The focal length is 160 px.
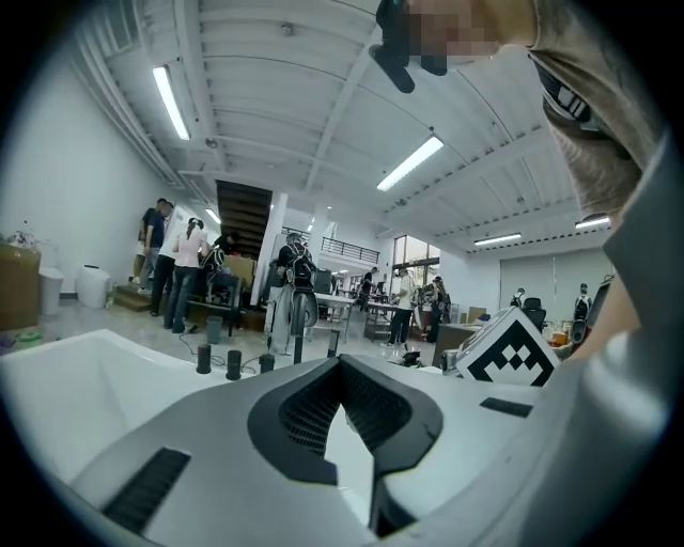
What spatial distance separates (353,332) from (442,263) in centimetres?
437.7

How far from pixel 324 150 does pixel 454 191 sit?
7.656 ft

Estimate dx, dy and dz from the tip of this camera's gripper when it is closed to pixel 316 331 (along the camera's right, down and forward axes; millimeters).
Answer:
(-522, 1150, 3087)

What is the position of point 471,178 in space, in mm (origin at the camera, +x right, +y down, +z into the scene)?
(1869, -1364, 1751)

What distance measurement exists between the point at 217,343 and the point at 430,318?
4.331 metres

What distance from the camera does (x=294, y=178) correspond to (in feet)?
9.202

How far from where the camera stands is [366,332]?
11.032 ft

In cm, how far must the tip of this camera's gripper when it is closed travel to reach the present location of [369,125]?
239.2

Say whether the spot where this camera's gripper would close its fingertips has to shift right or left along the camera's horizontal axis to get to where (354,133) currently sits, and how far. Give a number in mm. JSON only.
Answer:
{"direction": "right", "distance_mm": 154}

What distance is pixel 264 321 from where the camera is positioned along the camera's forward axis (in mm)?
2569

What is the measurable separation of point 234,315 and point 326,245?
3161 mm

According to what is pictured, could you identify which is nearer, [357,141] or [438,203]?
[357,141]

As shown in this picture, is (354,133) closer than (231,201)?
Yes

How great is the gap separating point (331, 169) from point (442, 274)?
524.9cm

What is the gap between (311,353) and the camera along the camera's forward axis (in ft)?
6.932

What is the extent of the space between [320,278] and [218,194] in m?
2.994

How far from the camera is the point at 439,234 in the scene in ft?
13.781

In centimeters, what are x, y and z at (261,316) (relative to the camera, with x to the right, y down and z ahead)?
(-137.9, 74.4, 255.2)

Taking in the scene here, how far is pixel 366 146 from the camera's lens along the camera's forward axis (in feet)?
6.291

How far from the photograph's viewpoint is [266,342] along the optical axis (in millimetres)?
2106

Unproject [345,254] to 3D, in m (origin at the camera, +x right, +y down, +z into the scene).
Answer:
(0.119, -0.577, 4.929)

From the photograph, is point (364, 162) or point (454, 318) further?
point (454, 318)

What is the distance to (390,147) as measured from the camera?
1.853 metres

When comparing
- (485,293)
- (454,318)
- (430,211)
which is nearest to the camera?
(430,211)

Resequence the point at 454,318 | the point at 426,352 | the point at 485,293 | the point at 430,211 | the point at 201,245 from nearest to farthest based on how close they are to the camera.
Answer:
the point at 201,245
the point at 426,352
the point at 430,211
the point at 485,293
the point at 454,318

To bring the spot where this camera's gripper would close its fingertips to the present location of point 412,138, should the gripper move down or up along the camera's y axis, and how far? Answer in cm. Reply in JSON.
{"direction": "up", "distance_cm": 178.9}

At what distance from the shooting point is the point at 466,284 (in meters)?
4.673
